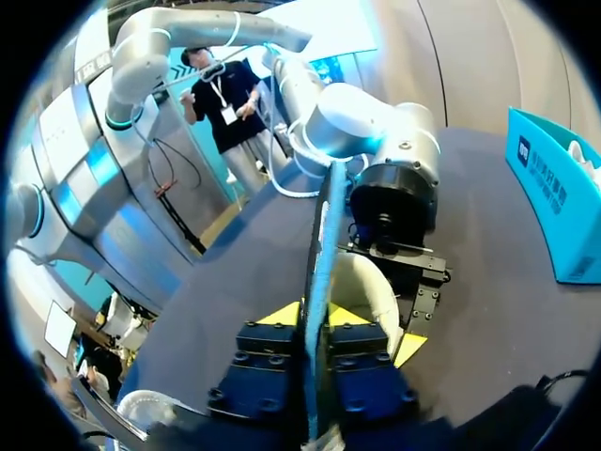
Looking at the surface at (395, 172) and the surface at (299, 241), the one further back is the surface at (299, 241).
In this photo, of the surface at (362, 383) and the surface at (443, 133), the more distant one is the surface at (443, 133).
From the camera's viewpoint, the closer of the surface at (302, 186) and the surface at (453, 94) is the surface at (302, 186).
In the real scene, the surface at (210, 159) and the surface at (395, 172) are separated by 2.445 meters, point to point.
The surface at (210, 159) lies at roughly 2.037 meters from the camera.
A string stretched from the surface at (443, 133) to the surface at (362, 383) would measure 0.675 meters.
